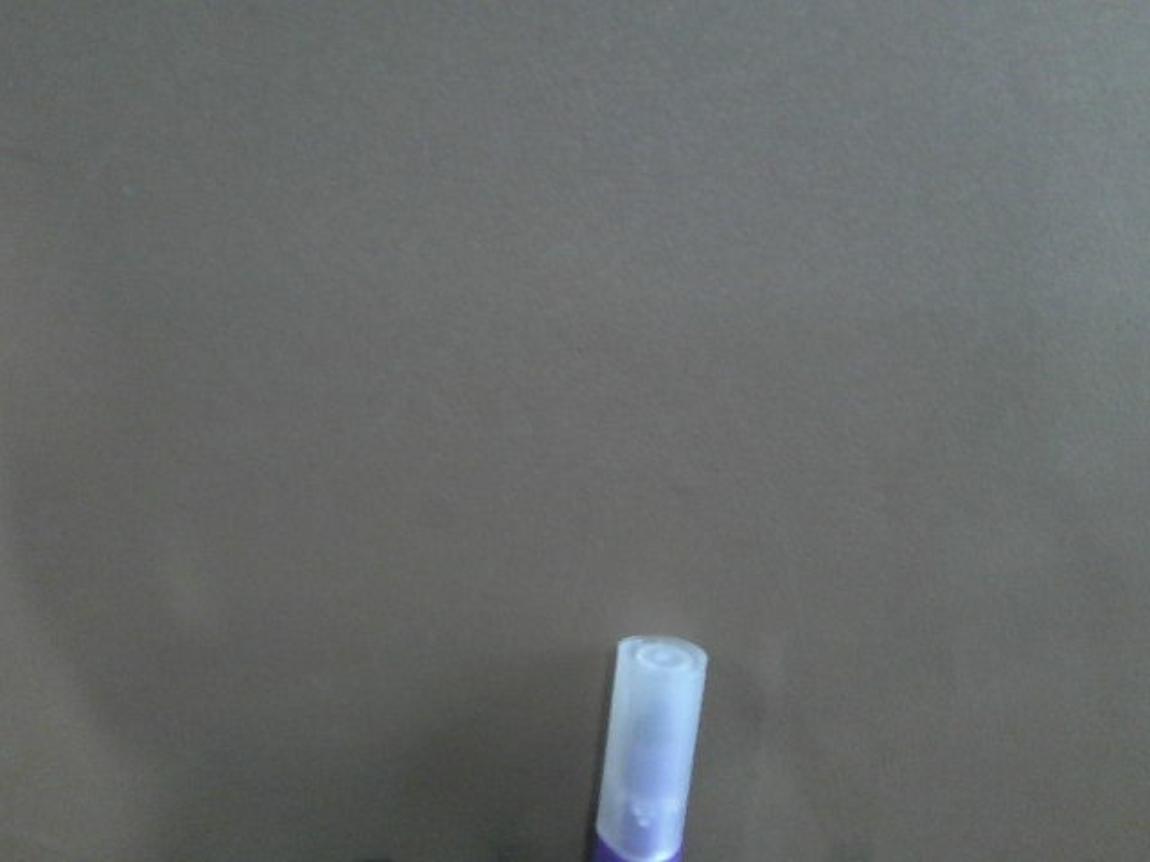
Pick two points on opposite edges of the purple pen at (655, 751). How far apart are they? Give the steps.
Real size ≈ 1.5 cm
Edge pixels: (605, 746), (693, 756)
Size in the image = √((693 − 605)² + (756 − 746)²) = 89 px
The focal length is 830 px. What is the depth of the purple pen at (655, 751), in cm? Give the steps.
Depth = focal length × real size ÷ size in the image = 830 × 1.5 ÷ 89 = 14.0 cm
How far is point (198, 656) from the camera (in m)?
0.151
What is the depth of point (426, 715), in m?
0.153
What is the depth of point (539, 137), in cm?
13.8
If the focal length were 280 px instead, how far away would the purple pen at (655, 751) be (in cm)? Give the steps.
Depth = focal length × real size ÷ size in the image = 280 × 1.5 ÷ 89 = 4.7 cm
